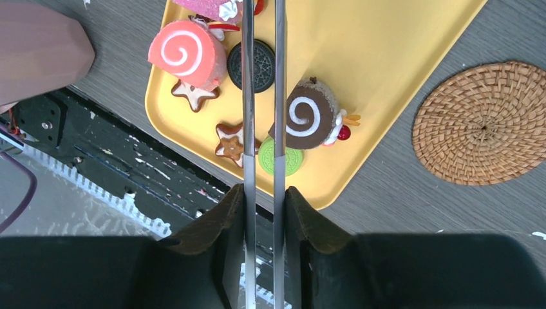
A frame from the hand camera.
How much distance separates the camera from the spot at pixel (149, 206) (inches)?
14.4 inches
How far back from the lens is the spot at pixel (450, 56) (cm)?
21.7 centimeters
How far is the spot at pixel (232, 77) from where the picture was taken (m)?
0.252 meters
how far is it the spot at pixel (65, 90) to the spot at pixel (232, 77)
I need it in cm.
22.5 centimeters
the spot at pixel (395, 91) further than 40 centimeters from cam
No
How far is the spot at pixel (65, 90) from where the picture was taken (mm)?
330 millimeters
